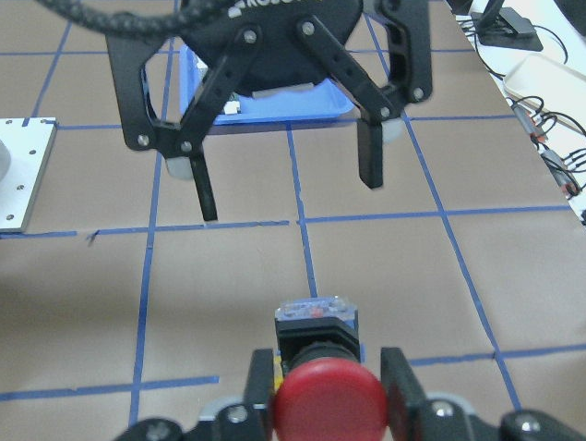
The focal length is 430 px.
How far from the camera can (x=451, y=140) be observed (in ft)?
2.718

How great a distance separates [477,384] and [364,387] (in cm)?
49.8

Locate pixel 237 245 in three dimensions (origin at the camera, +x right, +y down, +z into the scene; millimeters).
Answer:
(-85, 38, 663)

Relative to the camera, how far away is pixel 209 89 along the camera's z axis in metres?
0.183

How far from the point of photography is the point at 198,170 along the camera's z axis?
0.674 ft

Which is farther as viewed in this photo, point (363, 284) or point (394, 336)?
point (363, 284)

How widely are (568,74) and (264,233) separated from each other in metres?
0.945

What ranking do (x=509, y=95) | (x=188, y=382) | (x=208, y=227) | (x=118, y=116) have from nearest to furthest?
(x=188, y=382)
(x=208, y=227)
(x=118, y=116)
(x=509, y=95)

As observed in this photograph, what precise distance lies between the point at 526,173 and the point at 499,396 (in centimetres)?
42.5

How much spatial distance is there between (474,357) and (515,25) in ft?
3.294

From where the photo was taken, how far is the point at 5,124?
0.778m

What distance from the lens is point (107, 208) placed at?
0.690 metres

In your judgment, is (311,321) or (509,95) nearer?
(311,321)

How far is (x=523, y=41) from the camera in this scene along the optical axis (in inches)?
45.64

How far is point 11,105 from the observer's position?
821 mm

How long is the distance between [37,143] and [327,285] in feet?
1.843

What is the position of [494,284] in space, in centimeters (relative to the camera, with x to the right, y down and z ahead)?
(30.3, 9.6, 64.5)

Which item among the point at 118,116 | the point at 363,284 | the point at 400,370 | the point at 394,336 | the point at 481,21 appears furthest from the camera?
the point at 481,21

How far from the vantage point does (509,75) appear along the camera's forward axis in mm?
1068

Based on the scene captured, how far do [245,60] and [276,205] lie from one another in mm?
536

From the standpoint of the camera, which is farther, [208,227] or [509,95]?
[509,95]

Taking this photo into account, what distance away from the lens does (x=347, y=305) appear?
7.47 inches

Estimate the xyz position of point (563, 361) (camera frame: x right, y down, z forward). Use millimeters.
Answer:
(369, 193, 581)
